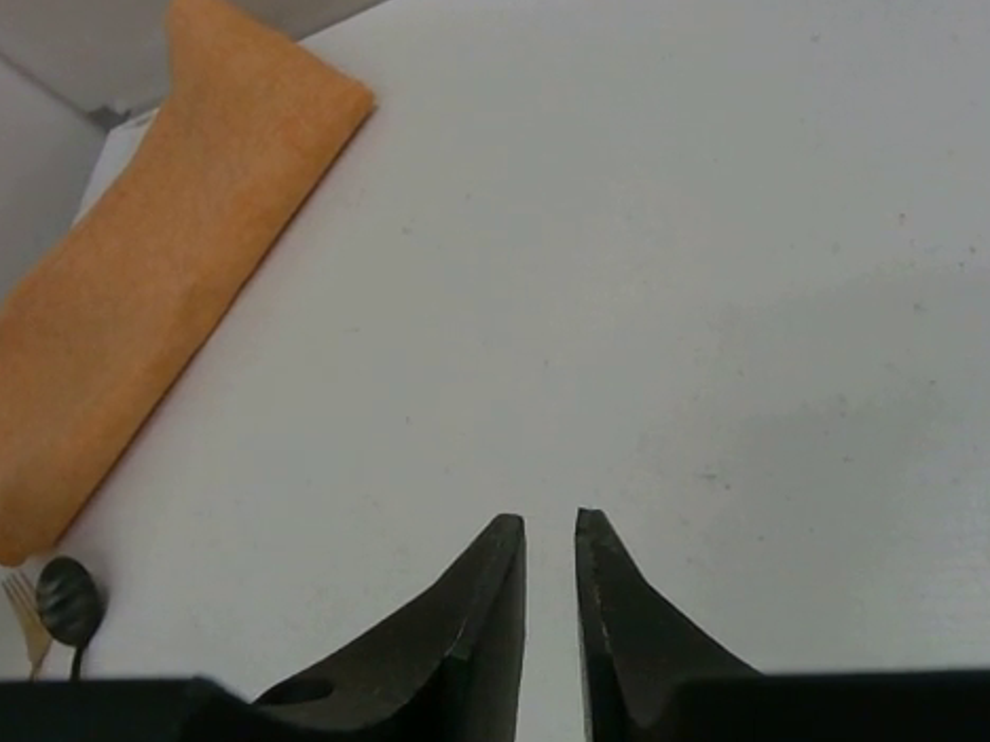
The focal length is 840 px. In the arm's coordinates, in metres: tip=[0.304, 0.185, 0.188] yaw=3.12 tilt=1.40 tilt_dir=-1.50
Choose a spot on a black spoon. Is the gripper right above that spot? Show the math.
Black spoon: pixel (70, 601)
Going straight down, the gripper lands at: (820, 688)
Gap right in the image ≈ -0.417 m
Gap up in the image ≈ 0.088 m
Image right, in the arm's axes = (cos(yaw), sin(yaw)) = (cos(3.12), sin(3.12)) = (-1.000, 0.022)
Image up, in the arm's axes = (-sin(yaw), cos(yaw)) = (-0.022, -1.000)
Move = gap right * image right + gap up * image up = -0.417 * (-1.000, 0.022) + 0.088 * (-0.022, -1.000) = (0.415, -0.097) m
New position = tip + move = (0.304, 0.185) + (0.415, -0.097) = (0.719, 0.088) m
Distance to move = sqrt(0.415^2 + (-0.097)^2) = 0.426 m
Lined up (within 0.02 m)? 0.426 >= 0.02, so no
